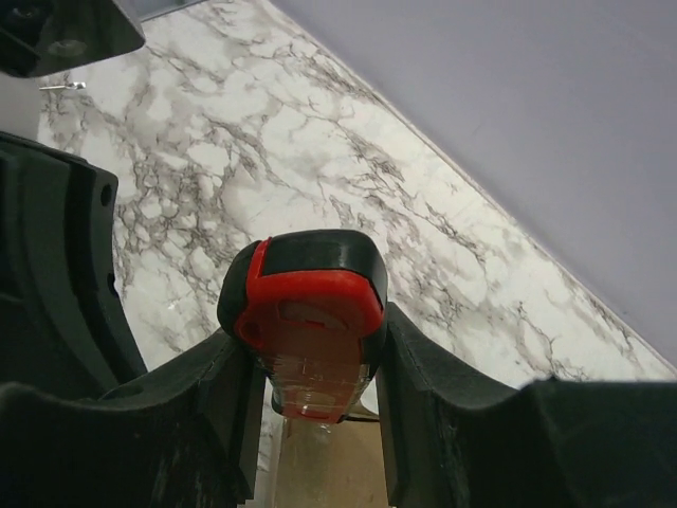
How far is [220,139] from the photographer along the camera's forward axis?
527 mm

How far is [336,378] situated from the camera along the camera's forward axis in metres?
0.116

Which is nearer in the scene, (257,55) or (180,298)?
(180,298)

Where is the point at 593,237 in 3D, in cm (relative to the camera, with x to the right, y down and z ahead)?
(29.2, -2.2, 47.5)

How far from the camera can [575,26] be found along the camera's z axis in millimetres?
369

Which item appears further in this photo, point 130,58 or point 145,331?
point 130,58

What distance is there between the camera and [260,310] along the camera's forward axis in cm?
8.2

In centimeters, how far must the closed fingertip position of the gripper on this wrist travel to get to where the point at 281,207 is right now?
36.0

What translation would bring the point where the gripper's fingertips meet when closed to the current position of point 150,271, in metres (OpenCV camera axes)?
(-0.196, -0.004, 0.288)

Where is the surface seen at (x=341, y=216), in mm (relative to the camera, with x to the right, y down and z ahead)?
(-1, -49, 501)

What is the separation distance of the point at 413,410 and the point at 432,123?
56.2 cm

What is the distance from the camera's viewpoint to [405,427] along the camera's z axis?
0.070m

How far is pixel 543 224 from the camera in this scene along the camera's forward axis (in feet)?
1.706

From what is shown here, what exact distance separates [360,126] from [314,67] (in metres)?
0.128

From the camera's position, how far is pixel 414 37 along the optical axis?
1.689 feet

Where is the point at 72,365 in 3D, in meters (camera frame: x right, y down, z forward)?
(-0.076, 0.031, 0.116)

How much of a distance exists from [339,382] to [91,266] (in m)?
0.092

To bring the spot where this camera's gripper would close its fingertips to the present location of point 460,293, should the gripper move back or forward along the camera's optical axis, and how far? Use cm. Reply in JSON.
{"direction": "forward", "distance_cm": 32.8}

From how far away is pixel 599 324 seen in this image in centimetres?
48.4

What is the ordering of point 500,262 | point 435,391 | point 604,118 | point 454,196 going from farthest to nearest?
point 454,196
point 500,262
point 604,118
point 435,391

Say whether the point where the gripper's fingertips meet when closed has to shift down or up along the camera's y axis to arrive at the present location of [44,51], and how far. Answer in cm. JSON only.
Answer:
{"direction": "up", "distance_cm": 8.4}

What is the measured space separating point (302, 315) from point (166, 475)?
0.116 feet

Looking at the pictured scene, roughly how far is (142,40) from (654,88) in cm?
40.1

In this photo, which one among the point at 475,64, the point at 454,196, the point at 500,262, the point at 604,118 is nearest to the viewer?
the point at 604,118

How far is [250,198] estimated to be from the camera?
49.4 cm

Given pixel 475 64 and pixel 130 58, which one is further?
pixel 130 58

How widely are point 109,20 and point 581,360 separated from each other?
1.683 feet
